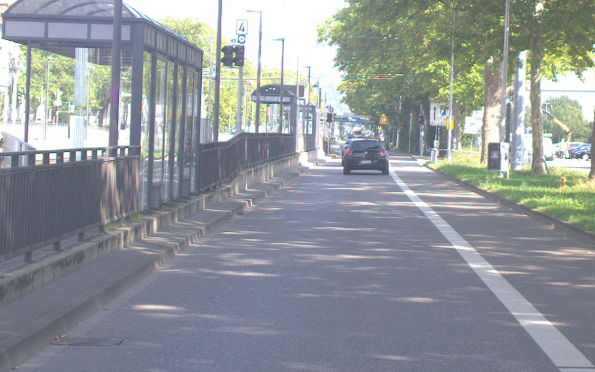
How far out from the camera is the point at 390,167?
2552 inches

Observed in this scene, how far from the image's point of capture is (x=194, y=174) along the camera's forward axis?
2708 centimetres

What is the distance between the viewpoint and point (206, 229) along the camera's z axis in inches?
968

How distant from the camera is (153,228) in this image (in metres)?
21.0

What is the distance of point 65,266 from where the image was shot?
15023 millimetres

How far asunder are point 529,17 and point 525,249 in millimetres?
33927

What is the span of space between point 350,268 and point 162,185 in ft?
15.2

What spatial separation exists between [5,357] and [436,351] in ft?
10.5

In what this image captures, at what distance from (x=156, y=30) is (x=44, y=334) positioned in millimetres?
10415

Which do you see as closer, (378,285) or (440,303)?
(440,303)

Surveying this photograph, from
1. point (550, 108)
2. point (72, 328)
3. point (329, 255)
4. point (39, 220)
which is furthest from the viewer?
point (550, 108)

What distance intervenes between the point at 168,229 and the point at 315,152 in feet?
177

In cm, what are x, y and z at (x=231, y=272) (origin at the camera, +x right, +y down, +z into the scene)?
(-73, 95, 1873)

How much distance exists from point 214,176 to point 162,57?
782cm

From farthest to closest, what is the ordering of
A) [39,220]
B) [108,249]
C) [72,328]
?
1. [108,249]
2. [39,220]
3. [72,328]

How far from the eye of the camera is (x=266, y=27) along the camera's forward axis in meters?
43.6

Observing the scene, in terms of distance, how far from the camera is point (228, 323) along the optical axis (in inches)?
540

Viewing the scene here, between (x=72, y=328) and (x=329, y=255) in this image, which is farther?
(x=329, y=255)

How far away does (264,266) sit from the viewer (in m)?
19.5

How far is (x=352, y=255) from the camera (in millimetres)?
21346

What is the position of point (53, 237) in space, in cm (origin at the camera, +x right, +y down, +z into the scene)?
(-216, 45, 1500)

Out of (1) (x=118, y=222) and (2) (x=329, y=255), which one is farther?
(2) (x=329, y=255)

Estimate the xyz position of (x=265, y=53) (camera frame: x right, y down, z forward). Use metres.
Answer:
(-0.85, -3.42, 43.86)
